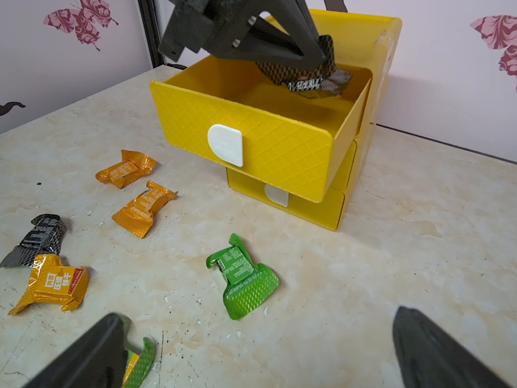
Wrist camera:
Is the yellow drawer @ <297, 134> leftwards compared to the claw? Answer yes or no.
No
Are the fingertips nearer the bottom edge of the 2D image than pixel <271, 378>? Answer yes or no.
No.
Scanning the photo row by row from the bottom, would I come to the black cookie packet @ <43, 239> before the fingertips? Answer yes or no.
No.
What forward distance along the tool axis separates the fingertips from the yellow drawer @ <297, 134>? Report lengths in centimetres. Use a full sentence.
In the pointing direction, the distance still to close between the jaws and the yellow drawer @ <297, 134> is 14.0 centimetres.
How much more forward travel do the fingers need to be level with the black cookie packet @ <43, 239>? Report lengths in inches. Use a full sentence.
The gripper's remaining advance to be level with the black cookie packet @ <43, 239> is 9.1 inches.
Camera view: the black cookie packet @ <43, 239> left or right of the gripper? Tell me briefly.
The black cookie packet @ <43, 239> lies to the gripper's left.
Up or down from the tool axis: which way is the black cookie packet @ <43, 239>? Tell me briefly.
It's down.
